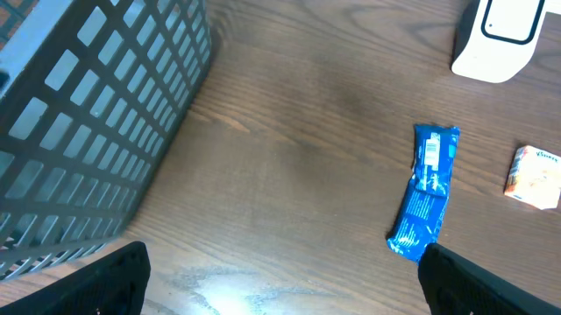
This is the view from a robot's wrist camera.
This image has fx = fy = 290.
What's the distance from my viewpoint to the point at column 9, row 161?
Approximately 16.8 cm.
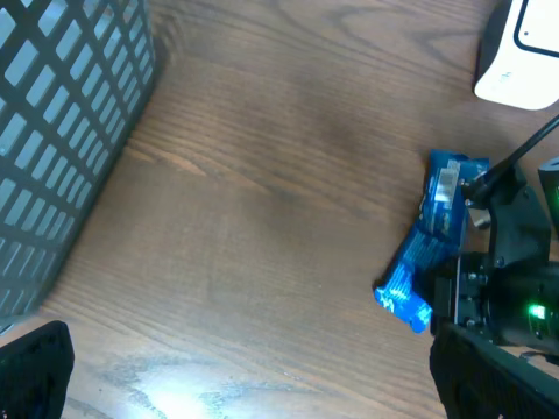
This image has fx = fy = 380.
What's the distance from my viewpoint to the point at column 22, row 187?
Approximately 24.9 cm.
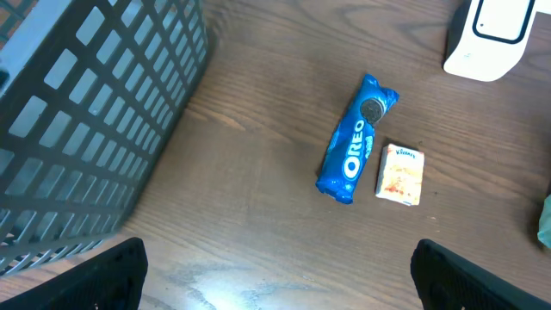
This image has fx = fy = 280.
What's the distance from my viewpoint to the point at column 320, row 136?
Approximately 42.2 cm.
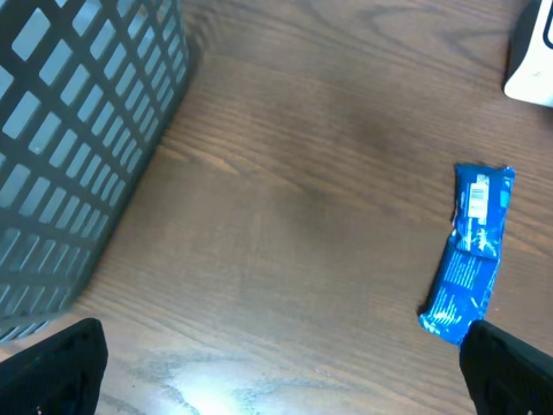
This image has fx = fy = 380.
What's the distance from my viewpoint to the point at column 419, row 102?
Approximately 44.5 cm.
